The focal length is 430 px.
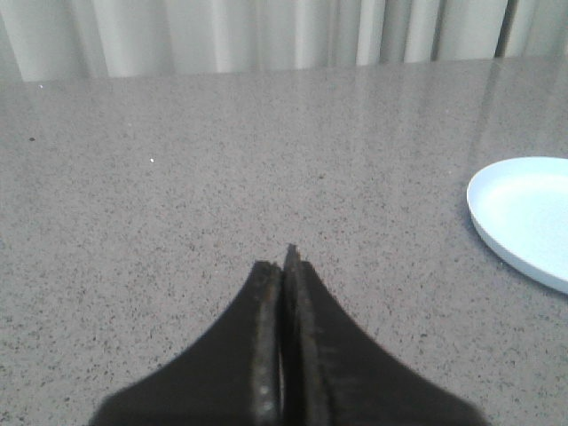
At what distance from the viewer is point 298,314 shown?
0.092m

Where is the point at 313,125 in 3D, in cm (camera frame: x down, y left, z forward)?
(-8.6, -3.7, 55.5)

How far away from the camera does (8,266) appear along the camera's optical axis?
0.348 metres

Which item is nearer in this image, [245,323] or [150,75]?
[245,323]

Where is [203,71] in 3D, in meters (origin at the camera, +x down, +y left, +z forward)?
(-0.203, 0.135, 0.728)

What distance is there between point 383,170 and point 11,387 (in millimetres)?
363

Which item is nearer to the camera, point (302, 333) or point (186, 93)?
point (302, 333)

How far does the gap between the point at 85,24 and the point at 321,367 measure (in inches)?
29.43

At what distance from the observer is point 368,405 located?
6.1 cm

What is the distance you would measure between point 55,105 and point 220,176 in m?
0.318

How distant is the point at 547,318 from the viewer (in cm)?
30.0

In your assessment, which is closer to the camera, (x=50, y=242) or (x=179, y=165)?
(x=50, y=242)

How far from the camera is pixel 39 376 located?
0.879 feet

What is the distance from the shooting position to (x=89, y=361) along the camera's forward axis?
0.276 m

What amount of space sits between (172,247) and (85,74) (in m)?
0.496

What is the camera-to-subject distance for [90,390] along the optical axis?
0.852ft

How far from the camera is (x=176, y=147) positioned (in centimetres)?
51.0
